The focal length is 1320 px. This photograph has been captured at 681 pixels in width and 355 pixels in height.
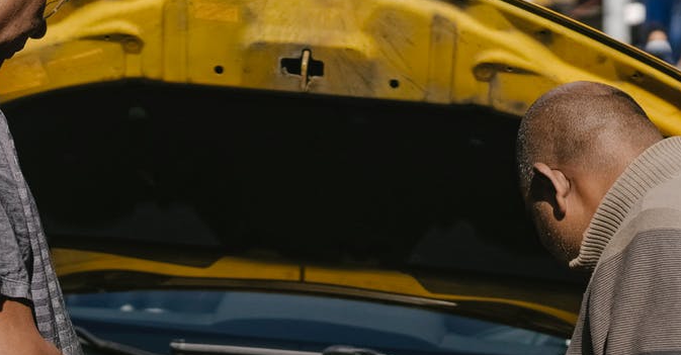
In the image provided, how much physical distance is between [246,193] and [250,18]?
1.13m

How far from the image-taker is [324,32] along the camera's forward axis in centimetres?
306

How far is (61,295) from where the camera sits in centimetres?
203

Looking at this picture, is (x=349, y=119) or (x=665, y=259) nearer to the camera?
(x=665, y=259)

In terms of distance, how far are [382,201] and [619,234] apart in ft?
7.03

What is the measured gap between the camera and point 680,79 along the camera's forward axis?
115 inches

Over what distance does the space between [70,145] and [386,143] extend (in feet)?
3.10

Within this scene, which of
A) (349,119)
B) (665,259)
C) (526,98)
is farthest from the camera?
(349,119)

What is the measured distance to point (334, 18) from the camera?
3.05 meters

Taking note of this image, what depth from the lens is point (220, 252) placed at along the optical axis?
4.21 meters

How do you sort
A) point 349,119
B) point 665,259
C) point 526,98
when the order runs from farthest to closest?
point 349,119, point 526,98, point 665,259

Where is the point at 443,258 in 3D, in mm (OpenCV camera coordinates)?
(322, 252, 4096)

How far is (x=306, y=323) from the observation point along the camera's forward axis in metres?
4.05

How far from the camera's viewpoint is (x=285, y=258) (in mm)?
4146

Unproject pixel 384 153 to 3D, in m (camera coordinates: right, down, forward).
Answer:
(0.13, -0.07, 3.88)

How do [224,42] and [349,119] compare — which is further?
[349,119]

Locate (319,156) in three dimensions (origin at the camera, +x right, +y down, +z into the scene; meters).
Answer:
(-0.06, -0.06, 3.95)

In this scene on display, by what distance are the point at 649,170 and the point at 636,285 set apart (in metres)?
0.22

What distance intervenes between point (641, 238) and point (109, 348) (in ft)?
7.42

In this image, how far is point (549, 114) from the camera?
2.09 meters

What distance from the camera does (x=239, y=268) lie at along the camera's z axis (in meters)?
4.19

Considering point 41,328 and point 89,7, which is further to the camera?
point 89,7

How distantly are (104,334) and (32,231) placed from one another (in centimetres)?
219
